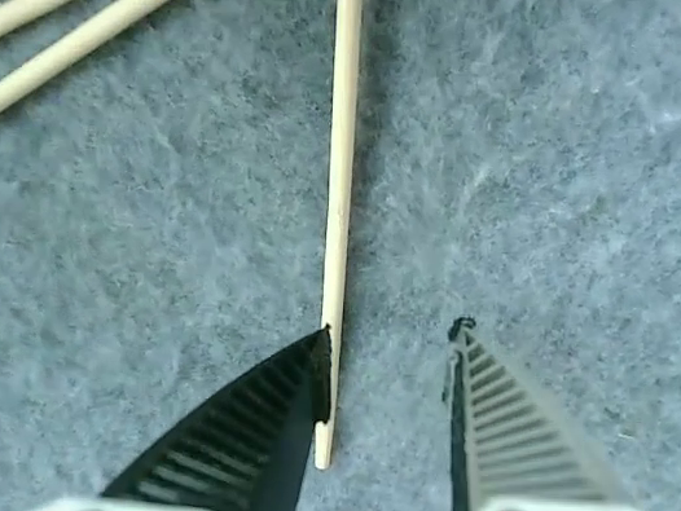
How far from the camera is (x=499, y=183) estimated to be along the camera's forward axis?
143 mm

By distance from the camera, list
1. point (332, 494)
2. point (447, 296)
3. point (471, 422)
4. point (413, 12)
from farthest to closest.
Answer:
point (332, 494), point (447, 296), point (413, 12), point (471, 422)

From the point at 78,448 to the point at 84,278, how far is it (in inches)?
2.38

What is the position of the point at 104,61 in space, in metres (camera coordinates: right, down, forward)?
(-0.059, -0.048, 0.147)

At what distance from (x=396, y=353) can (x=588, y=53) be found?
0.090 meters

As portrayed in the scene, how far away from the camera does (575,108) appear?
5.32 inches

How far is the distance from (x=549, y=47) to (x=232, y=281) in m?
0.100

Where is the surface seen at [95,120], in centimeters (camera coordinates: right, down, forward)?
(-6.3, -3.5, 15.3)

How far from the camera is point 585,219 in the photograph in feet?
0.471

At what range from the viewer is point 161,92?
14.8 centimetres

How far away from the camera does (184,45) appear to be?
14.3 cm

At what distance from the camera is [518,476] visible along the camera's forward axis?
8.3 centimetres

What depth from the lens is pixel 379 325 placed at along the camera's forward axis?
0.529 ft

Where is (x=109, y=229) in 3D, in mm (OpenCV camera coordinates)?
(-63, -7, 163)

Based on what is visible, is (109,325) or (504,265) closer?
(504,265)

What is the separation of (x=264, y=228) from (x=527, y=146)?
7.0cm

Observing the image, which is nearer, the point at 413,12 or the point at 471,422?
the point at 471,422

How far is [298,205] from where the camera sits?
15.3 cm

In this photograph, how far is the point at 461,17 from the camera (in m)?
0.132

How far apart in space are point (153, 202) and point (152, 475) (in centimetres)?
8.8

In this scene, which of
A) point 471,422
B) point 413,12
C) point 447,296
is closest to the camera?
point 471,422

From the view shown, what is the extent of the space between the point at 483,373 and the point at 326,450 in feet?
0.266

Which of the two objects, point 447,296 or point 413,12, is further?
point 447,296
